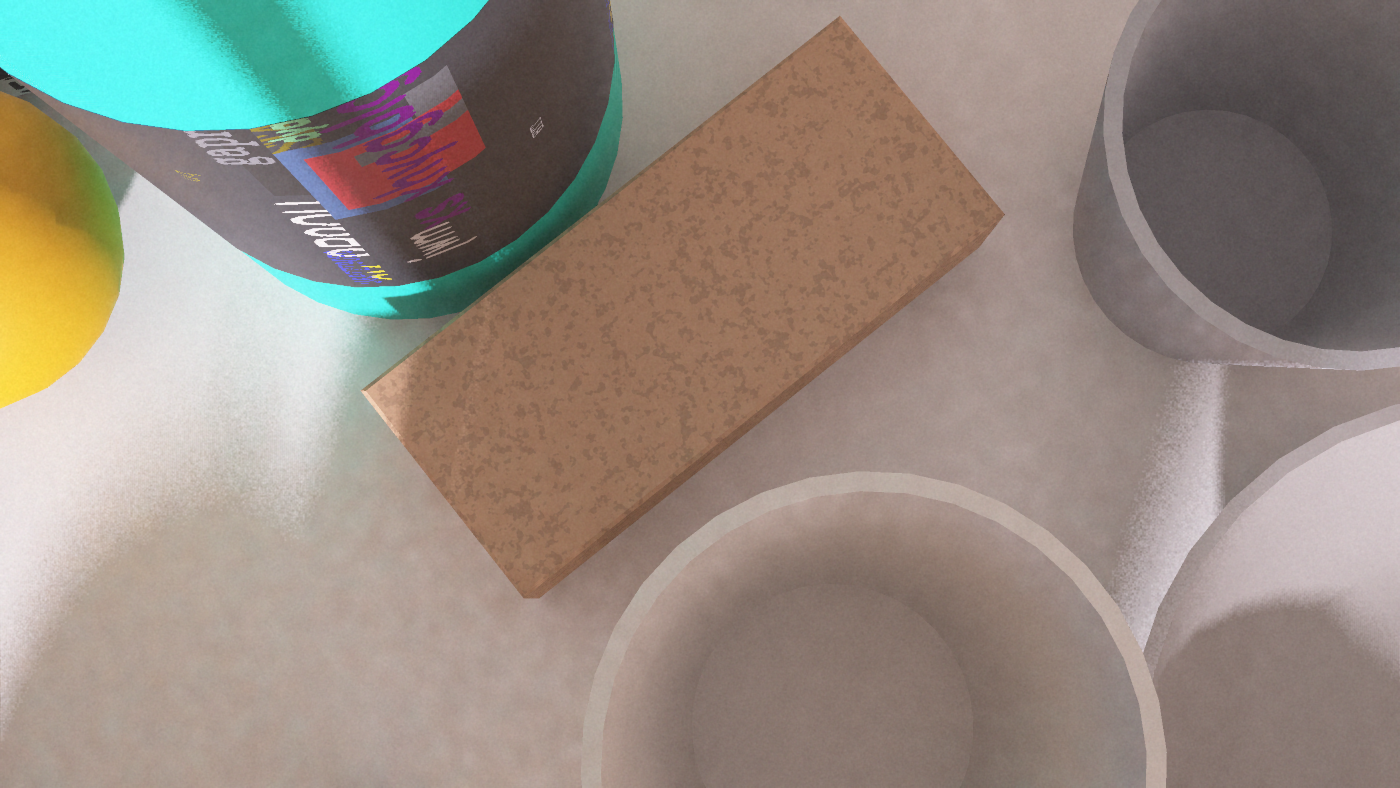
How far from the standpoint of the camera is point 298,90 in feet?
0.723

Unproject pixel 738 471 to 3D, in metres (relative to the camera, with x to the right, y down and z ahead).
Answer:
(0.008, 0.015, 0.382)

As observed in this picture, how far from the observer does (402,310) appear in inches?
14.71

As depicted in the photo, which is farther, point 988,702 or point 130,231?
point 130,231

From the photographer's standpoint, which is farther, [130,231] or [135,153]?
[130,231]

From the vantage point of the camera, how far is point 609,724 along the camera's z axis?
0.289 m

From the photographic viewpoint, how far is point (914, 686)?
37.3 centimetres

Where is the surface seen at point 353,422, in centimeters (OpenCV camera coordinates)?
(-6.9, 0.6, 38.3)

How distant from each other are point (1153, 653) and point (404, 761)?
0.145 meters

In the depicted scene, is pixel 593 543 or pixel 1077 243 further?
pixel 1077 243

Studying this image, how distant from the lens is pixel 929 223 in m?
0.352

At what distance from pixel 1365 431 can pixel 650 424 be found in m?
0.130

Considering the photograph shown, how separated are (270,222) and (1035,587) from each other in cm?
13.2

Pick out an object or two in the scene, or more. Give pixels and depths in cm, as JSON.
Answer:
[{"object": "box", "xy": [684, 309], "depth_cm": 35.0}]

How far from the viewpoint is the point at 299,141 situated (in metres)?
0.240

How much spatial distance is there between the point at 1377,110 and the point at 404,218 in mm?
183

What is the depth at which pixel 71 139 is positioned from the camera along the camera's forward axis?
1.166ft

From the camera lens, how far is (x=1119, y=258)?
325mm
